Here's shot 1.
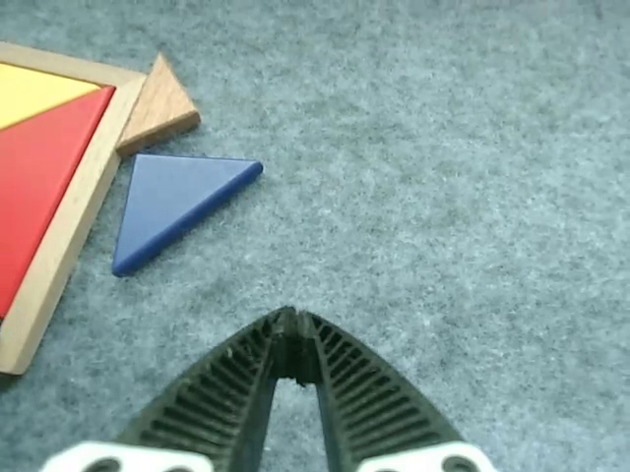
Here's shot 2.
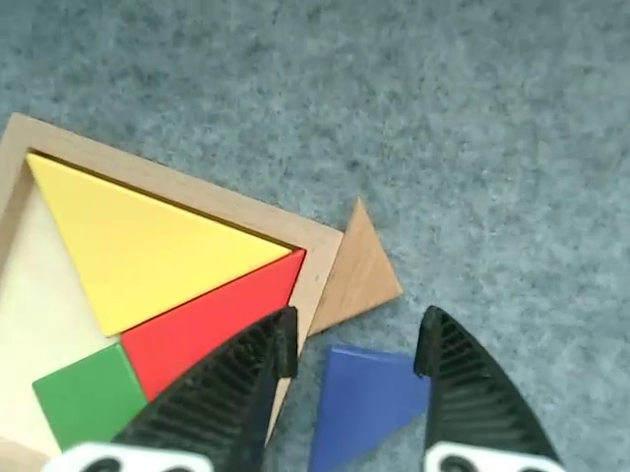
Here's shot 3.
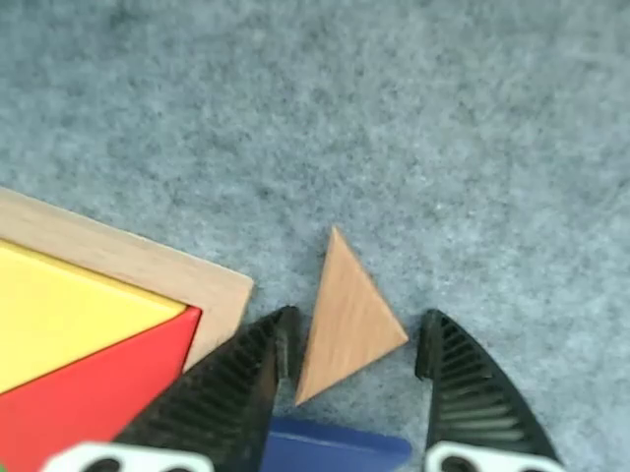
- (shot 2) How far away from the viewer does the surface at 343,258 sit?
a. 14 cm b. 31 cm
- a
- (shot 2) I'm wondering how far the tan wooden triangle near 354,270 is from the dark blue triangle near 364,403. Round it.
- 4 cm
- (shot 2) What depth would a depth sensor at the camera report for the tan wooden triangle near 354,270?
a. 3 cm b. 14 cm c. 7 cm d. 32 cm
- b
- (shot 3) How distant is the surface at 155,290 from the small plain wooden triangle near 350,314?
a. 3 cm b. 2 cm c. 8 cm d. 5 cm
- d
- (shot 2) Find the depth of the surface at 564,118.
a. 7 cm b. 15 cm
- b
